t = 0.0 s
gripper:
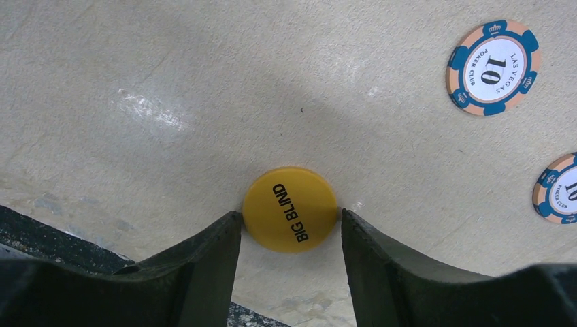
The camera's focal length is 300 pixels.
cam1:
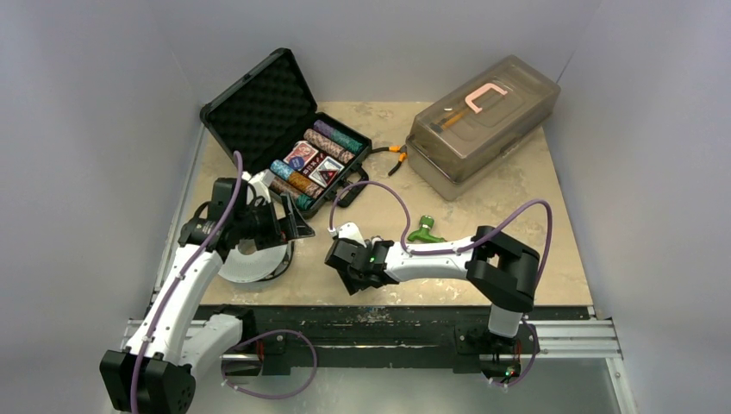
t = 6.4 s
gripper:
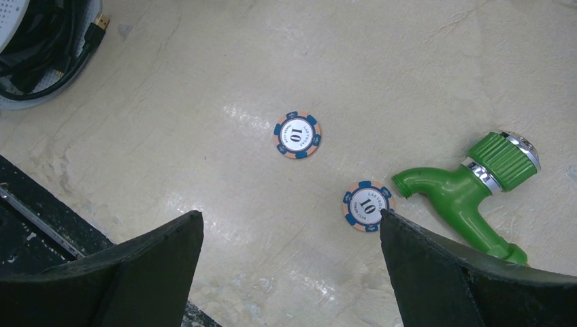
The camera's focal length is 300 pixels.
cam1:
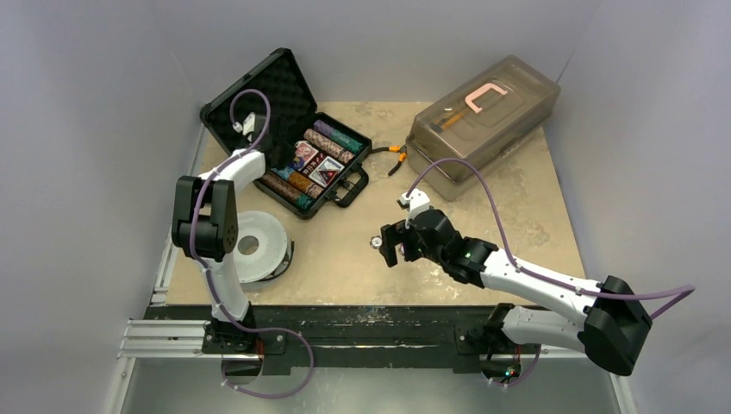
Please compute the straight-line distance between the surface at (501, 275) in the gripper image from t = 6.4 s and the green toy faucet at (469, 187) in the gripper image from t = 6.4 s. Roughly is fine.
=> They're about 15 centimeters apart.
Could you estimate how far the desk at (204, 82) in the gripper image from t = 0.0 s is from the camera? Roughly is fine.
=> The desk at (204, 82) in the gripper image from t = 0.0 s sits about 13 centimeters away.
